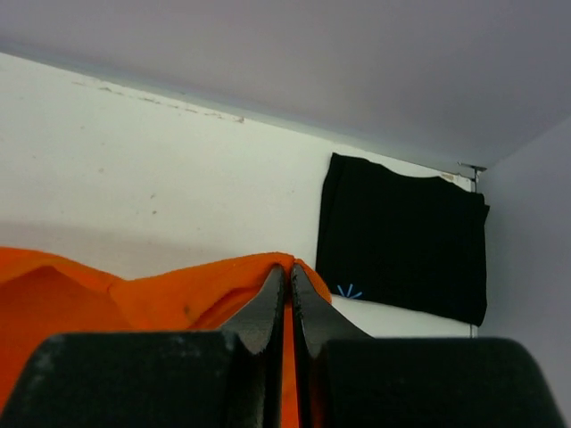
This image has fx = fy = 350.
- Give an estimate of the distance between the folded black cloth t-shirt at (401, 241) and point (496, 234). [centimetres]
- 18.9 centimetres
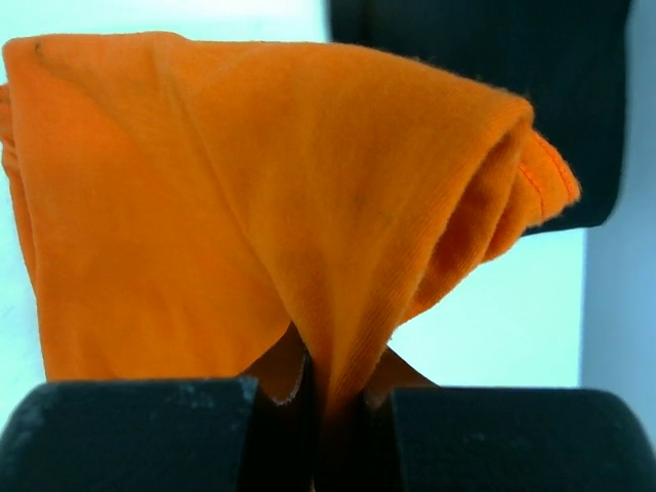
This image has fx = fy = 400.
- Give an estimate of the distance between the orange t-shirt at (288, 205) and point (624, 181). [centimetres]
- 42.3 centimetres
